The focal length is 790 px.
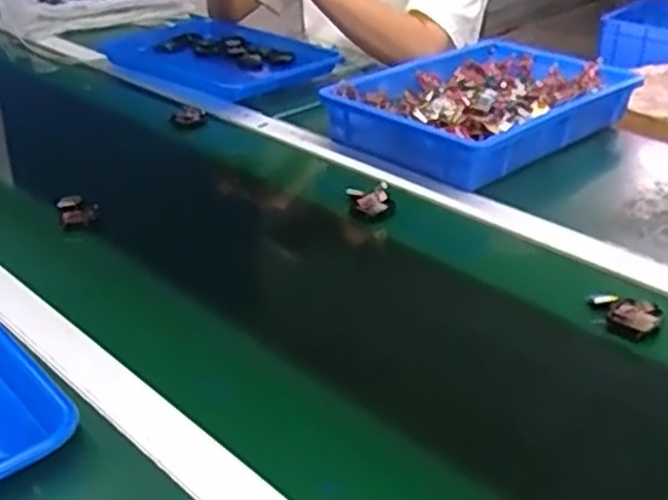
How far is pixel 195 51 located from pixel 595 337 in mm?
828

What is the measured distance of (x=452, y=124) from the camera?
881mm

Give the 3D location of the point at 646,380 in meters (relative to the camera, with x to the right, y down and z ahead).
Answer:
(0.244, 0.103, 0.633)

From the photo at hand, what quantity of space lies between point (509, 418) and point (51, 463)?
1.246 feet

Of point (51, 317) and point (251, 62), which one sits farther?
point (251, 62)

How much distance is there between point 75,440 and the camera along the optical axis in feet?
1.70

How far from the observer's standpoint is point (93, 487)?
494mm

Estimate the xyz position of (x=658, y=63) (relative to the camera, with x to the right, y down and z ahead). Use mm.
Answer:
(1004, -578, 2523)

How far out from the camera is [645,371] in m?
0.64

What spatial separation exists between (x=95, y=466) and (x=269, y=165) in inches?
28.15

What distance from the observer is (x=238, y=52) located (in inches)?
47.64

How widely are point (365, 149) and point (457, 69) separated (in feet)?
0.72

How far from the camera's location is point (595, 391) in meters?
0.66

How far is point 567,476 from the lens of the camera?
2.198 ft

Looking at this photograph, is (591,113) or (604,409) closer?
(604,409)

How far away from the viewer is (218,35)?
4.185ft

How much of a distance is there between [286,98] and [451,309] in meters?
0.48

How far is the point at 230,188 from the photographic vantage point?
4.396 feet

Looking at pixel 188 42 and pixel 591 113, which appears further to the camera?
pixel 188 42

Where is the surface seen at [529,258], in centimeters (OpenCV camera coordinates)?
(18.6, 0.8, 76.6)

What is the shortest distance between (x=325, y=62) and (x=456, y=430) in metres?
0.61

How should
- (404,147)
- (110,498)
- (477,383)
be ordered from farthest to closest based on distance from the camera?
(404,147) > (477,383) > (110,498)

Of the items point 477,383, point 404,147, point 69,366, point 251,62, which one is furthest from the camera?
point 251,62
